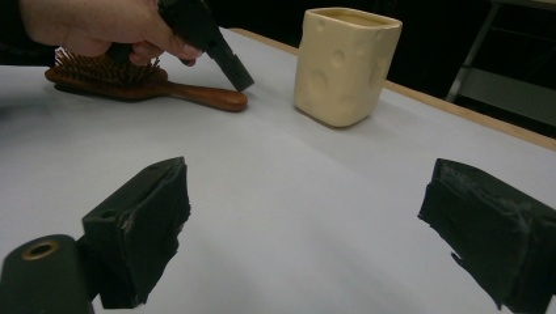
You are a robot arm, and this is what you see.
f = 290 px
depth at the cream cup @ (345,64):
10.8 inches.
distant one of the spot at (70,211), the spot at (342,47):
The spot at (342,47).
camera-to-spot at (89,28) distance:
9.9 inches.
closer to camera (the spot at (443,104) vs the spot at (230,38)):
The spot at (443,104).
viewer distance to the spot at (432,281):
7.1 inches.
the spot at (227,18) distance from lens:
58.8 inches.
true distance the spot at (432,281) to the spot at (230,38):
21.5 inches.
